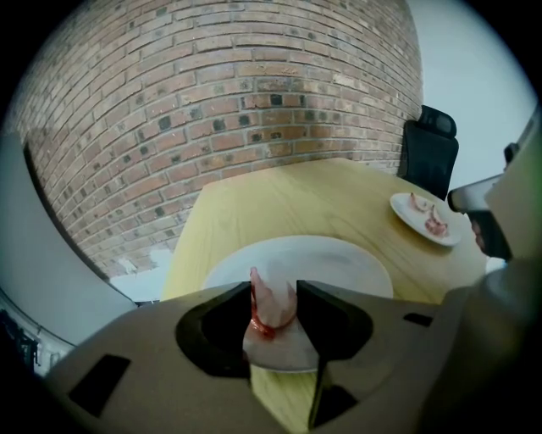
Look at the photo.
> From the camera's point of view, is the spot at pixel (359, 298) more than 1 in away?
yes
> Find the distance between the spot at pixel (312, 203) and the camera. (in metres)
roughly 0.237 m
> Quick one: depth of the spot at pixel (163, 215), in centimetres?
roughly 43.7 cm
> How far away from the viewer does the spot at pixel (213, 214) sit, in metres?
roughly 0.249 m
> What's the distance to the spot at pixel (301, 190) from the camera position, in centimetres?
roughly 28.6 cm
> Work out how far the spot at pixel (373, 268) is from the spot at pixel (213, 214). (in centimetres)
roughly 27.1 cm
